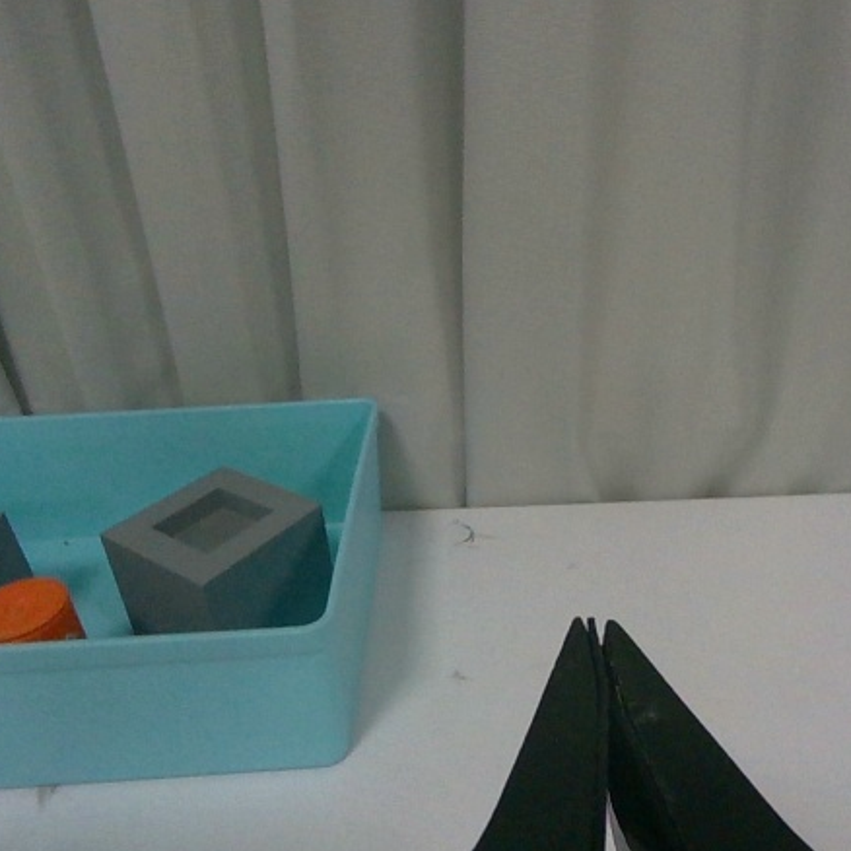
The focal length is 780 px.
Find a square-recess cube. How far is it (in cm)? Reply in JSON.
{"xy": [226, 554], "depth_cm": 42.2}
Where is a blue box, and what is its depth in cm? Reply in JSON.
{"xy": [115, 704], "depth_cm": 36.2}
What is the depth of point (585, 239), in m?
0.485
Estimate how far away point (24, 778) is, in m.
0.391
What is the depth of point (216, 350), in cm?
52.5
